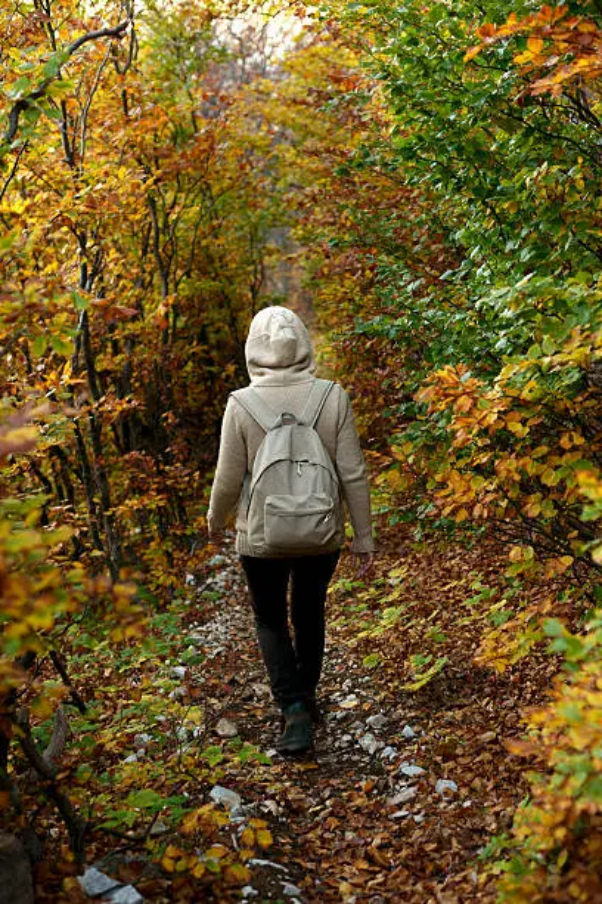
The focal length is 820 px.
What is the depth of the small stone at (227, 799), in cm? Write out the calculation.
Edges: (210, 791), (241, 806)
Physical size ≈ 14.7 cm
Size in pixels = √((241 − 210)² + (806 − 791)²) = 34 px
Distance = focal length × physical size / size in pixels = 820 × 14.7 / 34 = 354.5 cm
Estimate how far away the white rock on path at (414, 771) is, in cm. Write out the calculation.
Edges: (399, 766), (423, 774)
Physical size ≈ 11.3 cm
Size in pixels = √((423 − 399)² + (774 − 766)²) = 25 px
Distance = focal length × physical size / size in pixels = 820 × 11.3 / 25 = 370.6 cm
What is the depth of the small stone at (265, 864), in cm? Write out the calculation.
Edges: (249, 861), (287, 870)
Physical size ≈ 14.8 cm
Size in pixels = √((287 − 249)² + (870 − 861)²) = 39 px
Distance = focal length × physical size / size in pixels = 820 × 14.8 / 39 = 311.2 cm
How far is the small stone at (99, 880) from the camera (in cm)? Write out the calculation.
Edges: (85, 869), (109, 893)
Physical size ≈ 10.7 cm
Size in pixels = √((109 − 85)² + (893 − 869)²) = 34 px
Distance = focal length × physical size / size in pixels = 820 × 10.7 / 34 = 258.1 cm
